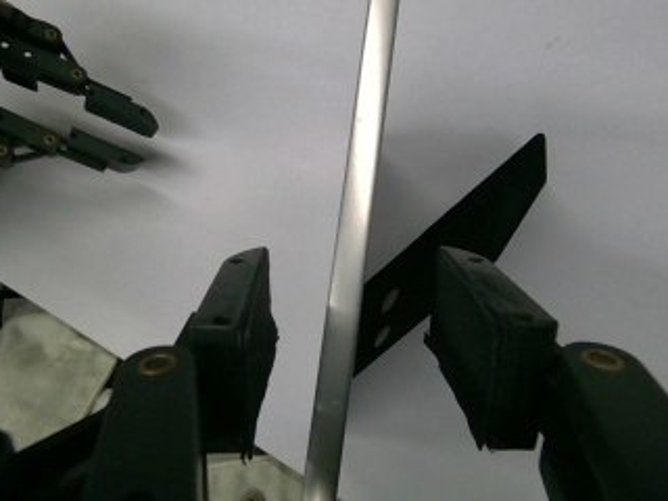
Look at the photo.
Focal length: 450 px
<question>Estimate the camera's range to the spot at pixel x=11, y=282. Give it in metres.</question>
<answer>0.310 meters</answer>
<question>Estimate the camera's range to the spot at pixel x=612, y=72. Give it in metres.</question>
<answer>0.232 meters</answer>
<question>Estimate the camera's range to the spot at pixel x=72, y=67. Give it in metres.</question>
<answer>0.248 meters</answer>
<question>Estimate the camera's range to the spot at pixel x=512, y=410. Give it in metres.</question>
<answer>0.074 meters</answer>
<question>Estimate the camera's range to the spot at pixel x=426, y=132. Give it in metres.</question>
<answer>0.252 meters</answer>
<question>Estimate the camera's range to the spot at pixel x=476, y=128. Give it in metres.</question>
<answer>0.245 meters</answer>
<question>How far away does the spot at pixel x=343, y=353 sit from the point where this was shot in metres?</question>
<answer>0.088 meters</answer>
